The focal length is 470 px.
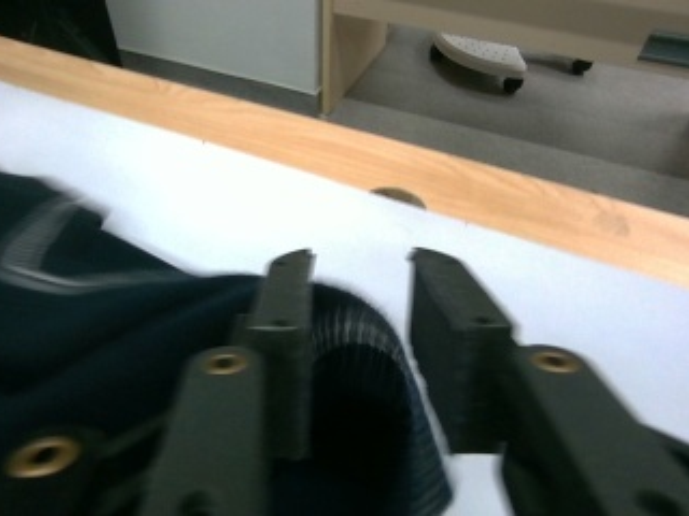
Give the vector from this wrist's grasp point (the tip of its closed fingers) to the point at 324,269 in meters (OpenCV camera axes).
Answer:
(-0.015, 0.000, 0.156)

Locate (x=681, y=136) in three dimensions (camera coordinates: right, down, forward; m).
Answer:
(1.073, -0.388, 1.535)

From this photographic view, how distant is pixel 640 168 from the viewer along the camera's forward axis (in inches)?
55.38

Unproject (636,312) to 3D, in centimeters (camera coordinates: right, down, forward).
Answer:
(15.8, 3.0, 26.0)

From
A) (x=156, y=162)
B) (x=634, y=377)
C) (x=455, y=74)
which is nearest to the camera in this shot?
(x=634, y=377)

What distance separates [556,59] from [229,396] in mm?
2158

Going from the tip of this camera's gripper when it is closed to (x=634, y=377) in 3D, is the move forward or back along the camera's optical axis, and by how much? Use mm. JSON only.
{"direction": "forward", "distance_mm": 121}

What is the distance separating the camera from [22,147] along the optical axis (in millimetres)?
333

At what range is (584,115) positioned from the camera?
1.597m

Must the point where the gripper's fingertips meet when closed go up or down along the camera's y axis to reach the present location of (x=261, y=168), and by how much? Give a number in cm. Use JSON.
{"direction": "up", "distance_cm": 7.0}

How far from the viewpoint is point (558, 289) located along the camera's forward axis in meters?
0.269

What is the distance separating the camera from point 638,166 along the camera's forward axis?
1412 millimetres

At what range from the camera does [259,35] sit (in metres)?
1.409

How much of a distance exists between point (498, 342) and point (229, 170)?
0.280 meters

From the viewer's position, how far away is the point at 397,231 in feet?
0.966

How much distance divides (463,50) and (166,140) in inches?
61.53

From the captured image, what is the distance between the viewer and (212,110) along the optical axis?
1.367 ft

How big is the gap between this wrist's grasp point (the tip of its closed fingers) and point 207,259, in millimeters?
177

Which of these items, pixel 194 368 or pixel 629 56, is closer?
pixel 194 368

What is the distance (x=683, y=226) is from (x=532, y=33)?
3.306 feet

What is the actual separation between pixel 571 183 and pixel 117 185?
131.5 cm

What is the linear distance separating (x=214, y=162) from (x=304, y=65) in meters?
1.215

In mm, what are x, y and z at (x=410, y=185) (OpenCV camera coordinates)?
(49, -54, 357)

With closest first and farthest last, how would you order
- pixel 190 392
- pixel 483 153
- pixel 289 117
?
1. pixel 190 392
2. pixel 289 117
3. pixel 483 153

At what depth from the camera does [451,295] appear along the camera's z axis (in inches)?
3.45

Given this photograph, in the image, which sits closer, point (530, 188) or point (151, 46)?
point (530, 188)
